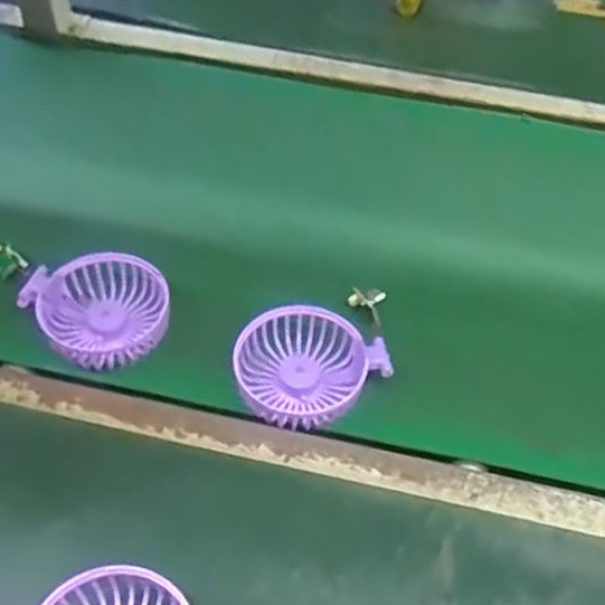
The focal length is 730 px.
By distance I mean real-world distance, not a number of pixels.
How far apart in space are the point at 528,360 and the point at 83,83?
1.753 ft

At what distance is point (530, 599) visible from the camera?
0.409 meters

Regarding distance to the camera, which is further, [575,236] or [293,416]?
[575,236]

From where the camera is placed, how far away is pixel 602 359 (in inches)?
22.70

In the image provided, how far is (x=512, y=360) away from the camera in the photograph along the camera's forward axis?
0.600 m

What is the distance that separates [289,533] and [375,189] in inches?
19.90

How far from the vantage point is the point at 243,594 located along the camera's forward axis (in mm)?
404

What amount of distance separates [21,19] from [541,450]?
0.658 m

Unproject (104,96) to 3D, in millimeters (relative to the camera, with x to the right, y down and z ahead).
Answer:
(-208, -215, 791)

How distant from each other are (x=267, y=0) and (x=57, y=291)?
52.6 centimetres

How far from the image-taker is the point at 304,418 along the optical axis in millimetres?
482

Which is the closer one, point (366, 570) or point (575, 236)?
point (366, 570)

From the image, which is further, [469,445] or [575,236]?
[575,236]

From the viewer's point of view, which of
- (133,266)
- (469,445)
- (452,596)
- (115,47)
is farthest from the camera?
(115,47)

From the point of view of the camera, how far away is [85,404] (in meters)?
0.491

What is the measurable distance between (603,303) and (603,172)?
268 mm

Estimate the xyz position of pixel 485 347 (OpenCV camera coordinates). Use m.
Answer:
(0.153, 0.038, 0.605)

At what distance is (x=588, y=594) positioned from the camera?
41.3 centimetres

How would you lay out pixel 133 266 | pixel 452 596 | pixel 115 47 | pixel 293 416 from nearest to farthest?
1. pixel 452 596
2. pixel 293 416
3. pixel 133 266
4. pixel 115 47

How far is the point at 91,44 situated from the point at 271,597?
23.58 inches

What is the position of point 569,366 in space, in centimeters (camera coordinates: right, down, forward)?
(21.7, 5.2, 58.6)

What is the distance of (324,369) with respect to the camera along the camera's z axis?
50.3 cm

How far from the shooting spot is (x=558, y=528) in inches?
17.30
